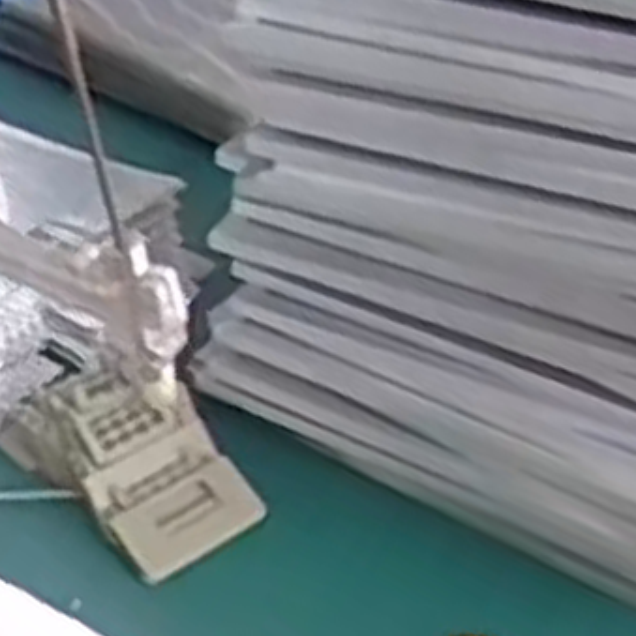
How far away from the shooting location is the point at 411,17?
2.029 feet

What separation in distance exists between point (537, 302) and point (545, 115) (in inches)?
4.86

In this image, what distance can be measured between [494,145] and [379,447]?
227 mm

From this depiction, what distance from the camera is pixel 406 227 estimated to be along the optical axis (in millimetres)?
686

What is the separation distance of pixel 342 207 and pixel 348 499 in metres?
0.210

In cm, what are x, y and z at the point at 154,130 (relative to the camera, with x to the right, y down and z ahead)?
(-13.8, -15.8, 116.0)

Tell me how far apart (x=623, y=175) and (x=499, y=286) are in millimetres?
107

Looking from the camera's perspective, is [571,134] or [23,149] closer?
[571,134]

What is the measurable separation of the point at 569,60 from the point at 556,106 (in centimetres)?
2.0

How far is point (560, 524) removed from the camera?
0.752m

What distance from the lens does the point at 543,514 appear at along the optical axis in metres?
0.751

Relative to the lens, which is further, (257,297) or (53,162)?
(53,162)

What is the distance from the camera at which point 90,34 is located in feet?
3.974

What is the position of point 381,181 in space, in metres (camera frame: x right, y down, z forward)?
(0.030, -0.066, 0.667)

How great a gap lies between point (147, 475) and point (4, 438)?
0.096m

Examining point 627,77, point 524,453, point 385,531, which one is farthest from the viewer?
point 385,531

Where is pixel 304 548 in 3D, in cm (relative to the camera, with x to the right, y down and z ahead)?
(-0.8, 12.8, 80.1)

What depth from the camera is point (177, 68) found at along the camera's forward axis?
3.833ft

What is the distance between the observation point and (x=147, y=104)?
119.7cm

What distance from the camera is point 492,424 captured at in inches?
29.45

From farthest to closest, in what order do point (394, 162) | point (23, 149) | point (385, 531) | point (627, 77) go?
point (23, 149) → point (385, 531) → point (394, 162) → point (627, 77)

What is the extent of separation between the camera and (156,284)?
0.353 meters

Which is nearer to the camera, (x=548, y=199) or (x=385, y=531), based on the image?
(x=548, y=199)
